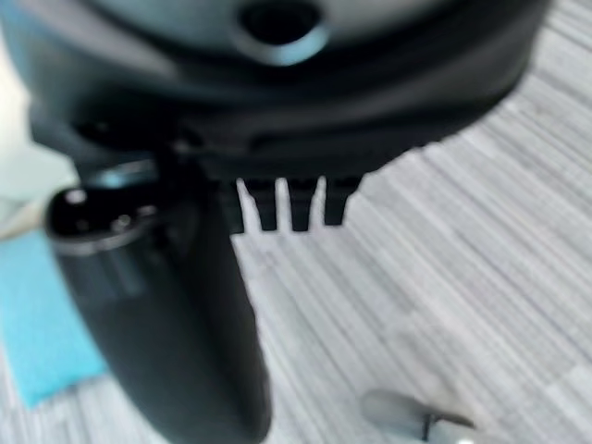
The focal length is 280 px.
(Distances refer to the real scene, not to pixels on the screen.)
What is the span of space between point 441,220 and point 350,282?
0.751ft

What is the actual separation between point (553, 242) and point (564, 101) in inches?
12.38

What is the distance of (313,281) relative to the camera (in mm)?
620

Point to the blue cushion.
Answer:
(37, 324)

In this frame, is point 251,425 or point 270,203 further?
point 270,203

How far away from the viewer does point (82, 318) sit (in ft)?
0.20

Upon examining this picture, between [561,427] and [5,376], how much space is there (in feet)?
4.19

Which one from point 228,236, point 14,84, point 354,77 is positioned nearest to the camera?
point 354,77

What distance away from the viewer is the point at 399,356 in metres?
0.53

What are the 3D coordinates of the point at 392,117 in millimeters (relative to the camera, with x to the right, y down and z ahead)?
(19, -22, 55)

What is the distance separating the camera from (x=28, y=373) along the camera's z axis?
1.983 feet

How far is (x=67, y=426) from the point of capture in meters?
0.67

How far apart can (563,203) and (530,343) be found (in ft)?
0.89

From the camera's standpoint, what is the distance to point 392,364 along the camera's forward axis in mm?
529

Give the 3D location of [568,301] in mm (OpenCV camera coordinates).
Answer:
(475, 121, 484)

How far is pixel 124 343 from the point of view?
0.207ft

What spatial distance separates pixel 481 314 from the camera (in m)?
0.51
